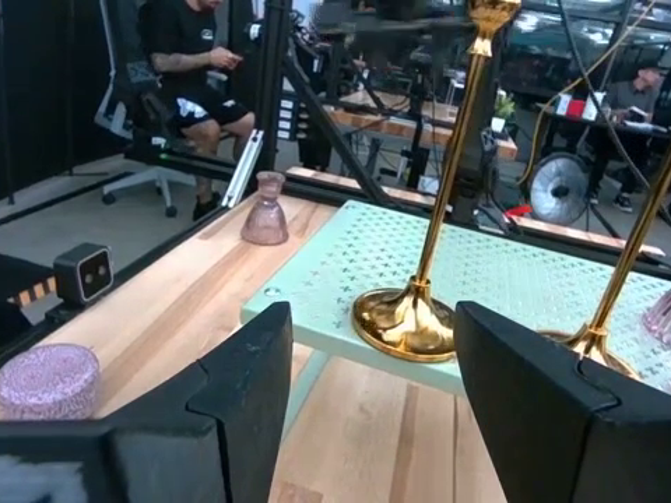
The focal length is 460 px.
Input: To centre the round lavender cup in the photo, should the camera be panned left or right?
(A) left (B) right
Output: A
Input: If the round lavender cup were shoved to the left across the picture, would it head toward the edge or the middle?
(A) the edge (B) the middle
Output: A
